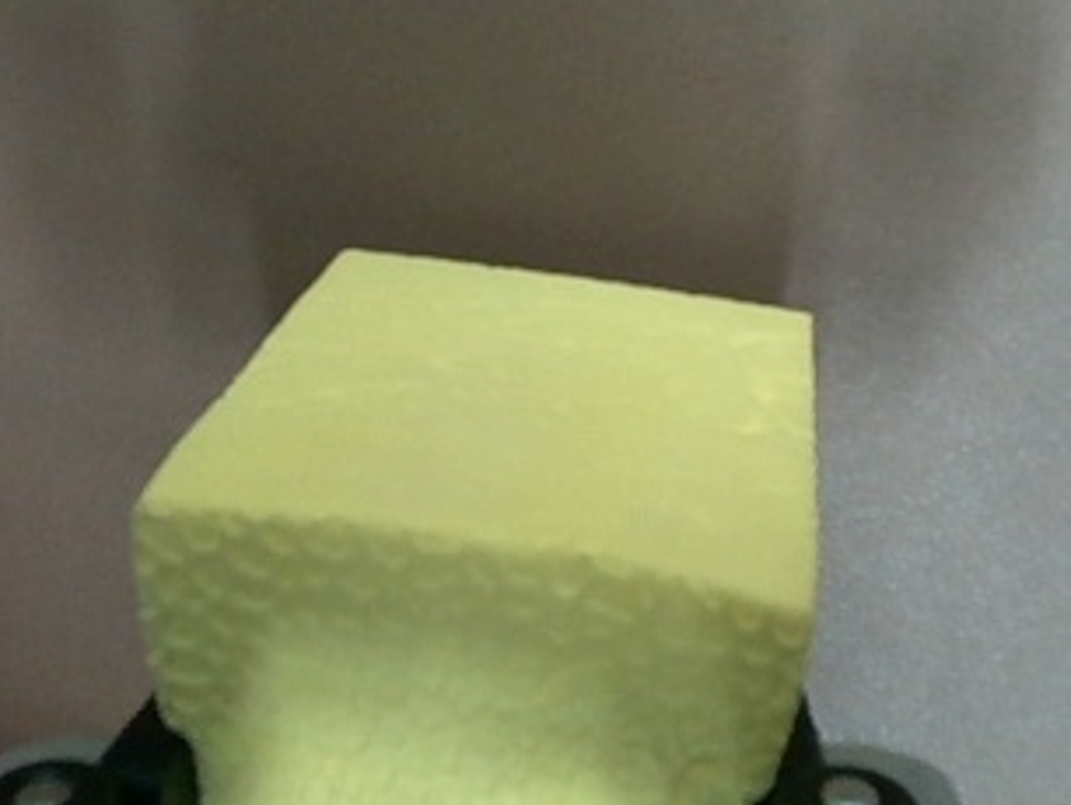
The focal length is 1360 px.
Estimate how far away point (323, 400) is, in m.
0.13
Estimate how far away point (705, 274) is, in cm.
18.0
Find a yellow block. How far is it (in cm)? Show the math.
Location: (474, 558)
Opposite edges: (148, 642), (806, 642)
Span in the image = 806 − 148 = 658 px
Real span ≈ 5.7 cm
Distance = focal length × real span / span in the image = 1360 × 5.7 / 658 = 11.8 cm
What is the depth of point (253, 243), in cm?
18.7
